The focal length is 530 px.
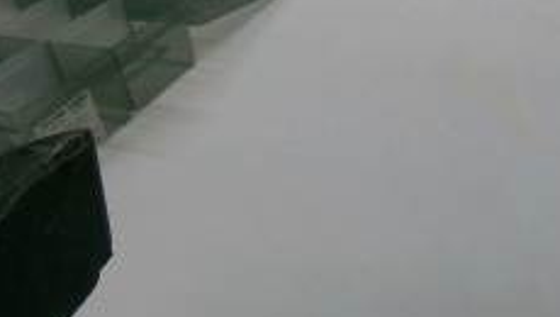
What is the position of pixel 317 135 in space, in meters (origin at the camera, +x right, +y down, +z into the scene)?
(0.019, -0.012, 0.263)

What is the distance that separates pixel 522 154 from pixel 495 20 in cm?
14.2

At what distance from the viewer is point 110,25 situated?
0.338 meters

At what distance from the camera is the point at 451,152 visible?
23.6 cm

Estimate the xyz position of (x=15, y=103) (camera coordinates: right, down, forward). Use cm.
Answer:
(-13.6, -2.9, 28.8)

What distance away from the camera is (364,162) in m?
0.241

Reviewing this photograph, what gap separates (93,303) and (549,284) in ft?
0.532

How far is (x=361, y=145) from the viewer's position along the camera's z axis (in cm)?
25.2

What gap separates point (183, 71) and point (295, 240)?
166mm

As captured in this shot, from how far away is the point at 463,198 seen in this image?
8.32 inches

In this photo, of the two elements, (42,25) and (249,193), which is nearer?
(249,193)

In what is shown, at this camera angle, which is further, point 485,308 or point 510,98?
point 510,98

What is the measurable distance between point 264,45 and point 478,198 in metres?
0.194

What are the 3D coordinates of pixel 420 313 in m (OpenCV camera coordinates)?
(0.047, 0.052, 0.173)

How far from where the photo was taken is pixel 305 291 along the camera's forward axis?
0.189 meters

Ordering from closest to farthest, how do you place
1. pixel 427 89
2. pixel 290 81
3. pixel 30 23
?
pixel 427 89, pixel 290 81, pixel 30 23

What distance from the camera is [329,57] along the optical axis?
1.074ft

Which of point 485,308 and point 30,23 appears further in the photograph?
point 30,23

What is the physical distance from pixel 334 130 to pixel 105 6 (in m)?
0.169

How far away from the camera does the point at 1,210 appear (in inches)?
2.66

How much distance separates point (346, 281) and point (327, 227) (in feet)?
0.094

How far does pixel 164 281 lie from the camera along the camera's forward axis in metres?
0.204

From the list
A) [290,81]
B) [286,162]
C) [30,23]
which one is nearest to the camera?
[286,162]
